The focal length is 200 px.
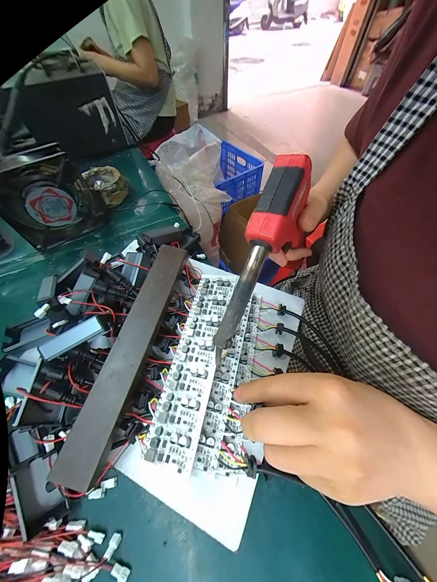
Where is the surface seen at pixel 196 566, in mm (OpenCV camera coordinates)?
(-17, 215, 160)

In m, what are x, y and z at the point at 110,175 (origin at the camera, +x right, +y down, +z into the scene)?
(-0.221, -0.235, 0.417)

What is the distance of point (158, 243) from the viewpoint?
0.956 ft

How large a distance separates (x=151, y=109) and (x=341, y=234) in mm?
1241

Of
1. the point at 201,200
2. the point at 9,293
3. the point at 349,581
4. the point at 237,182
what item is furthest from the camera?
the point at 237,182

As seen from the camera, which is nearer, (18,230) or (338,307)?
(338,307)

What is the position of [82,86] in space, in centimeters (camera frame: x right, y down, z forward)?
(-26.3, -39.4, 39.4)

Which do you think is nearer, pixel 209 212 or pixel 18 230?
pixel 18 230

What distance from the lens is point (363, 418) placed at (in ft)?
0.376

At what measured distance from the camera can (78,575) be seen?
0.151 meters

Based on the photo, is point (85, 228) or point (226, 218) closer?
point (85, 228)

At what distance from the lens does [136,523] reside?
0.569ft

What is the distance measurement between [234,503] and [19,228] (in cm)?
42.5

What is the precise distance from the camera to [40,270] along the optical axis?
1.038 ft

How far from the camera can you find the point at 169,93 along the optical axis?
1.059 metres

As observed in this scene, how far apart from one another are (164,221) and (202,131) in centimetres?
103.1

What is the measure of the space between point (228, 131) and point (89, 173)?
6.936 feet

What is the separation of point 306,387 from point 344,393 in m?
0.021

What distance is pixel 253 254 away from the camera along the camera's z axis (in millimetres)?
164

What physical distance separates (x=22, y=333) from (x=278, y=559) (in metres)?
0.317

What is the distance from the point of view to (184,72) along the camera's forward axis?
2.004 m

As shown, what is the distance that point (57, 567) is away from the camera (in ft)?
0.504

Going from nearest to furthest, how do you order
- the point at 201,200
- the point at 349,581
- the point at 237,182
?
the point at 349,581 → the point at 201,200 → the point at 237,182
